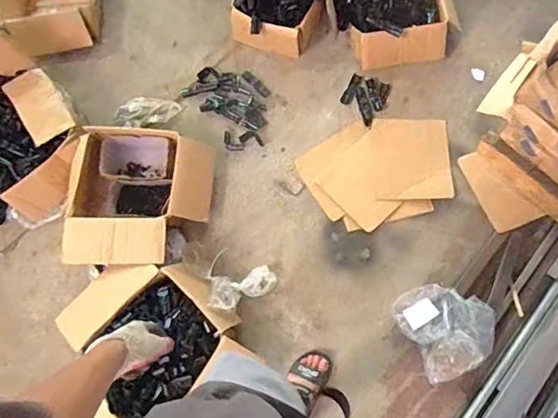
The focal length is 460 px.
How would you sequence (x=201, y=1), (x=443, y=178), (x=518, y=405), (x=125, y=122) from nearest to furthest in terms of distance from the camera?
(x=518, y=405)
(x=443, y=178)
(x=125, y=122)
(x=201, y=1)

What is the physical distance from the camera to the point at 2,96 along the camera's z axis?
165.8cm

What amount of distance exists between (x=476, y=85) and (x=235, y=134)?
916 millimetres

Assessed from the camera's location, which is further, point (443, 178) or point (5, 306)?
point (5, 306)

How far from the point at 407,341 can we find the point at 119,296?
0.89 metres

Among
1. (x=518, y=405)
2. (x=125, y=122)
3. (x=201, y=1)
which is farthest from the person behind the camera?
(x=201, y=1)

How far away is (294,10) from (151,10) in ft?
2.07

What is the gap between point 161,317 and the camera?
4.510 feet

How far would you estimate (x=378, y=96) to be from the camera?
163.5 cm

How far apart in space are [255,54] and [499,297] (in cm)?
120.5

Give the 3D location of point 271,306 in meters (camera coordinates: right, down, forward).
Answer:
(-0.020, 0.304, 1.445)

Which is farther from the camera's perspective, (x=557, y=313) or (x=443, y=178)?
(x=443, y=178)

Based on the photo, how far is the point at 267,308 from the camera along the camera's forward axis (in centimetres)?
144.2

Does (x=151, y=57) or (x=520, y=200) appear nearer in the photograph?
(x=520, y=200)

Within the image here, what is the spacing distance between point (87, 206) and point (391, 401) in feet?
3.80

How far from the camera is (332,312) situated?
143.0 cm

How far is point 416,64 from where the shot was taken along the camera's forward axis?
1612 millimetres

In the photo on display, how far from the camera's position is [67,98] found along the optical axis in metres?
1.73

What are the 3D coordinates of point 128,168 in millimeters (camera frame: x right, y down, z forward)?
(-500, -137, 1602)

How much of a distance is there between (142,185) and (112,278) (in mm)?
326

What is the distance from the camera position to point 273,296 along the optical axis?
1456mm

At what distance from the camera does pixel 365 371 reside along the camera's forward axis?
1.38m

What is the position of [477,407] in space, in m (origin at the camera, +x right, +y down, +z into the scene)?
(0.574, 0.574, 1.284)
